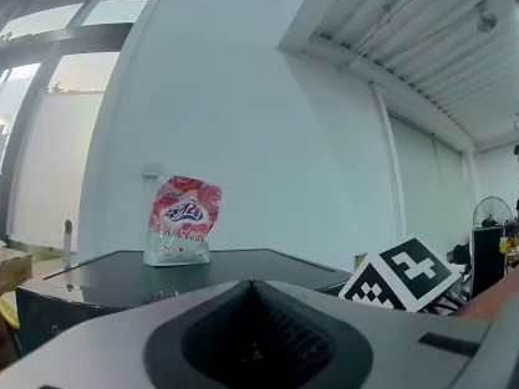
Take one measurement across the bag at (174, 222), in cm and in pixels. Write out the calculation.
Actual size ≈ 17.7 cm
Opposite edges: (149, 217), (210, 229)
Apparent size = √((210 - 149)² + (229 - 217)²) = 62 px
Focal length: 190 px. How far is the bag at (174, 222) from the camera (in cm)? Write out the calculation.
Distance = focal length · actual size / apparent size = 190 · 17.7 / 62 = 54.2 cm
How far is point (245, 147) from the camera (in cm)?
116.2
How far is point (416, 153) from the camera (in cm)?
211.5
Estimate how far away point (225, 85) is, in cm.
120.1
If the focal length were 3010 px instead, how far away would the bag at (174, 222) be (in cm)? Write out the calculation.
Distance = focal length · actual size / apparent size = 3010 · 17.7 / 62 = 859.3 cm
